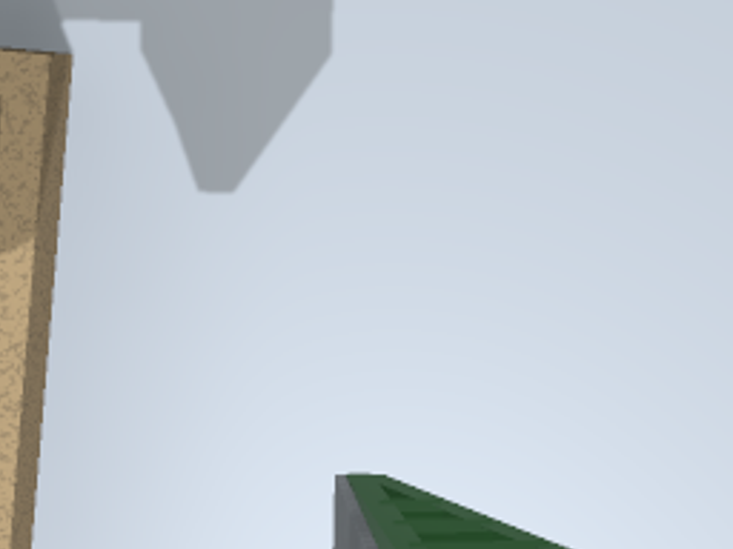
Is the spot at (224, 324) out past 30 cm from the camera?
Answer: nope
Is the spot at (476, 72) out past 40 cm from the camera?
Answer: nope
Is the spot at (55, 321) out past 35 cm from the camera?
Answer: nope
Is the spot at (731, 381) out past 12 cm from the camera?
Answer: yep
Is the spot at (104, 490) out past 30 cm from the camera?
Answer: nope
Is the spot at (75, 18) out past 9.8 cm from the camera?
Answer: yep
